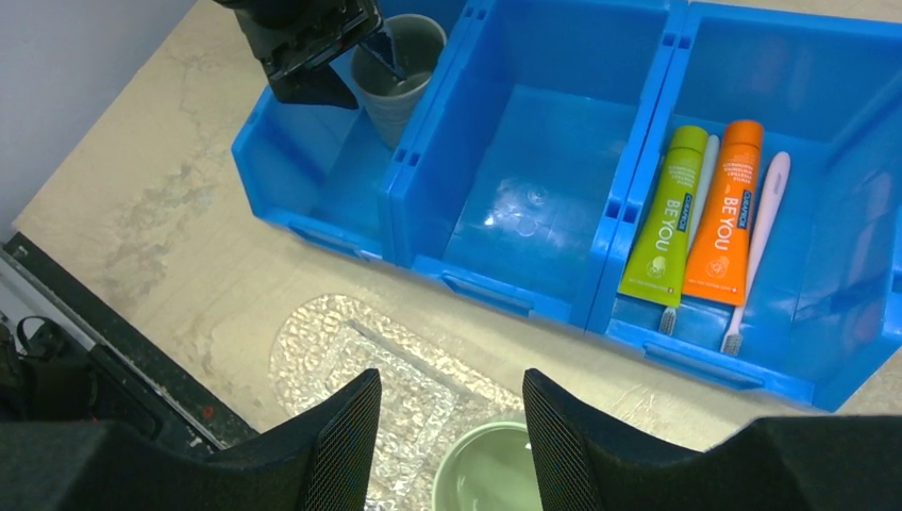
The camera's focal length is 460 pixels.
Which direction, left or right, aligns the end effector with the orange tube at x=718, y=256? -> right
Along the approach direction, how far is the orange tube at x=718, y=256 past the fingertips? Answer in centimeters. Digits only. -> 17.7
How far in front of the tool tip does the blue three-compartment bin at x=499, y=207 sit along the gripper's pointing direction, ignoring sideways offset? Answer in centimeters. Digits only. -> 26.3
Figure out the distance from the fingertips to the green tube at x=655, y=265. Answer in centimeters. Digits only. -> 26.6
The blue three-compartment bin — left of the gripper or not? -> no
